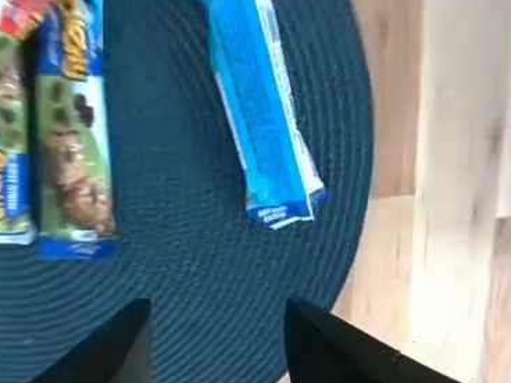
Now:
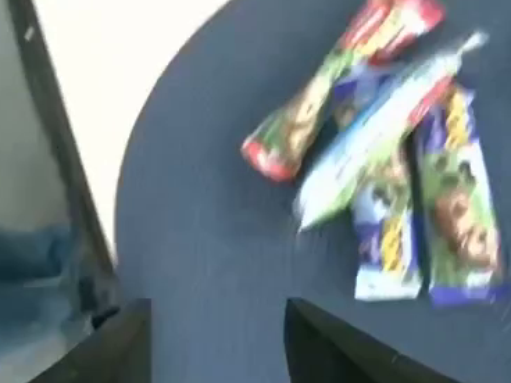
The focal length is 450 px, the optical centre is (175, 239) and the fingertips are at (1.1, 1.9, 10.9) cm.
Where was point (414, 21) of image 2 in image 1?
out of view
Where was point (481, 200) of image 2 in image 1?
[97, 145]
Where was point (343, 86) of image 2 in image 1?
out of view
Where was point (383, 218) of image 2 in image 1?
out of view
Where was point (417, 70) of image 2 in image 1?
out of view
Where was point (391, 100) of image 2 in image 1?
out of view
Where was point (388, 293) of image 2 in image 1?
out of view
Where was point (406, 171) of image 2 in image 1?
[21, 90]
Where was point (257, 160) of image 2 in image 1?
out of view
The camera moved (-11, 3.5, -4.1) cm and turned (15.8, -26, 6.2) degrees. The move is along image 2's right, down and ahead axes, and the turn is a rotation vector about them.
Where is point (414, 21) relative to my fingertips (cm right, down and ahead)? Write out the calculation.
Match in image 1: out of view, so can't triangulate
Depth ≈ 25.3 cm
Right of the camera ≈ 13.6 cm
Down from the camera ≈ -12.4 cm
Offset = (right, down, depth) - fingertips = (13.6, -12.4, 25.3) - (1.1, 1.9, 10.9) = (12.5, -14.3, 14.4) cm
Would closing now pinch that exact spot? no
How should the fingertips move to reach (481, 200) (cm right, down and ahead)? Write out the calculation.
Match in image 1: (97, 145)
Lens distortion: small
Without the rotation = (97, 145) rotated by (-15.8, 26, -6.2) degrees = (303, 269)
Shift in x = 303 - 481 = -178 px
Pixels from centre = 303 - 175 = 128 px
Depth = (focal length × move right - pixels from centre × move ahead) / shift = (450 × (-11) - 128 × (-4.1)) / (-178) = (-4950 - (-524.8)) / (-178) = -4425.2 / (-178) = 24.9 cm
Right of the camera = (x - centre x) × depth / focal length = (481 - 175) × 24.9 / 450 = 16.9 cm
Down from the camera = (y - centre y) × depth / focal length = (200 - 239) × 24.9 / 450 = -2.2 cm
Offset = (right, down, depth) - fingertips = (16.9, -2.2, 24.9) - (1.1, 1.9, 10.9) = (15.8, -4.1, 14.0) cm
Would closing now pinch that exact spot? no
